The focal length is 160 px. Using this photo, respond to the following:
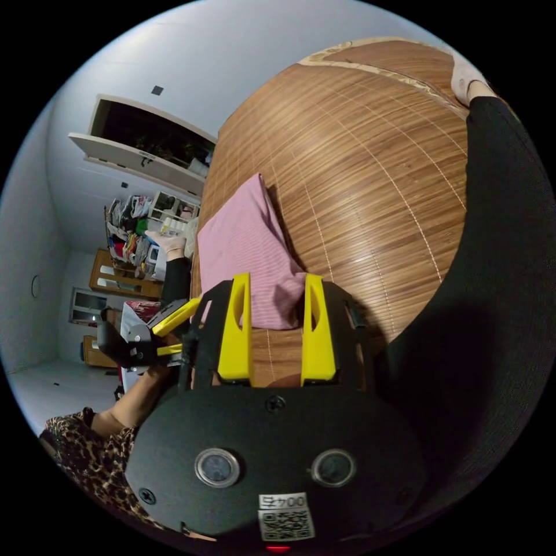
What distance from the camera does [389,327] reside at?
0.574 ft

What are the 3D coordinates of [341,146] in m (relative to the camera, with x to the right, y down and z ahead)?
(0.127, -0.276, 0.248)

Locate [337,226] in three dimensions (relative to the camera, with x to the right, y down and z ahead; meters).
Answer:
(0.093, -0.090, 0.242)

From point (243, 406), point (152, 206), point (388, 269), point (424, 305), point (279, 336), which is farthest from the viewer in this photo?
point (152, 206)

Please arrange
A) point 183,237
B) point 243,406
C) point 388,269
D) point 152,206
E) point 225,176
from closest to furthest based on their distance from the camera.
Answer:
point 243,406 < point 388,269 < point 225,176 < point 183,237 < point 152,206

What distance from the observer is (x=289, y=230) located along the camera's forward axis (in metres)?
0.31

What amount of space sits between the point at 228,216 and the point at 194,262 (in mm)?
344

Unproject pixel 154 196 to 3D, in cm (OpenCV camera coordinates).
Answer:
(-224.1, -153.9, 215.6)

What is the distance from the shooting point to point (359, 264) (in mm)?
213

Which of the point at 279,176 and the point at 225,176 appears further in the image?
the point at 225,176

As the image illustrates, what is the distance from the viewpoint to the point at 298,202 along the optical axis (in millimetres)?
302

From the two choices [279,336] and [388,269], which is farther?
[279,336]

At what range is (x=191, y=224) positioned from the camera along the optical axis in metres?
0.99

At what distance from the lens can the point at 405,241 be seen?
0.17 m

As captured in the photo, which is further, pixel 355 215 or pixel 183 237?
pixel 183 237

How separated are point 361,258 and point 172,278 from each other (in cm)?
84.6

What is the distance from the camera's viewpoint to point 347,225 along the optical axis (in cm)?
23.1

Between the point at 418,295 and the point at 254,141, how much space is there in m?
0.73

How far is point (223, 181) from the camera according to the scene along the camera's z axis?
58.9cm

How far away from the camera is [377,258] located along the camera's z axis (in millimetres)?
197

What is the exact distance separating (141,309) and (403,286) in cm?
201.0

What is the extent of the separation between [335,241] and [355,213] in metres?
0.06

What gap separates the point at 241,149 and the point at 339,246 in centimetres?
66.6
